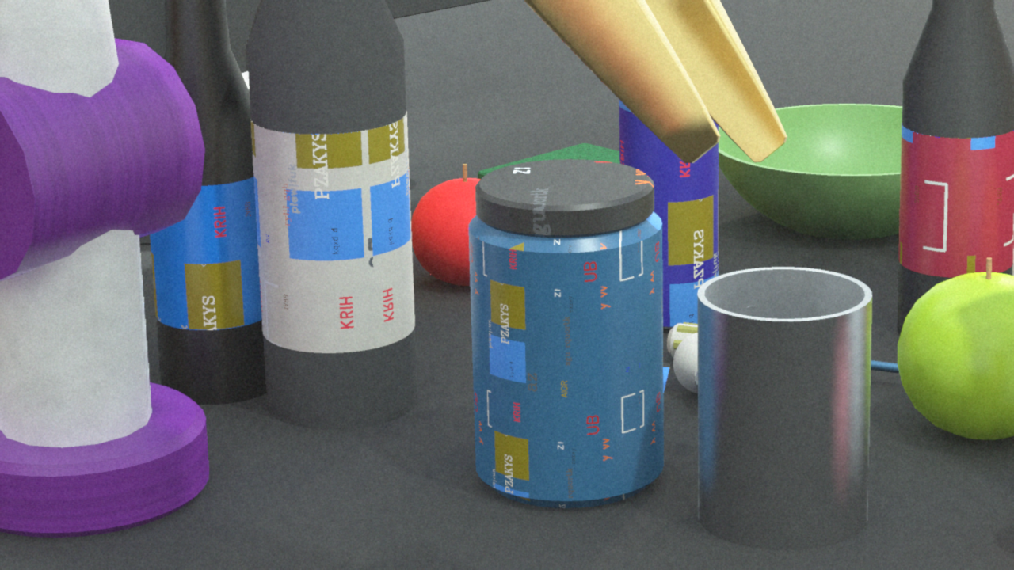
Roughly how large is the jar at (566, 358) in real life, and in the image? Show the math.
Real size: about 16.0 cm
Edges: (564, 159), (568, 507)
Apparent size = sqrt((568 - 564)^2 + (507 - 159)^2) = 348 px
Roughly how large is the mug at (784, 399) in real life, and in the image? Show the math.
Real size: about 12.8 cm
Edges: (784, 267), (784, 549)
Apparent size = 549 - 267 = 282 px
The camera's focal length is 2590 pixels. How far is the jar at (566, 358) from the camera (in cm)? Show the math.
Distance from the camera = focal length * real size / apparent size = 2590 * 16.0 / 348 = 119.1 cm
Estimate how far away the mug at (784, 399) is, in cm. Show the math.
Distance from the camera = focal length * real size / apparent size = 2590 * 12.8 / 282 = 117.6 cm
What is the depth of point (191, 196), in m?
1.175
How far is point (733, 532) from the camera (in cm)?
113.1
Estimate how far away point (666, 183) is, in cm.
137.2
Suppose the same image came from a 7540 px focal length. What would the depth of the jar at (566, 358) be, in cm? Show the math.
Distance from the camera = focal length * real size / apparent size = 7540 * 16.0 / 348 = 346.7 cm
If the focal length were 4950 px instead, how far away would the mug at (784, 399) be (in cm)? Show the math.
Distance from the camera = focal length * real size / apparent size = 4950 * 12.8 / 282 = 224.7 cm
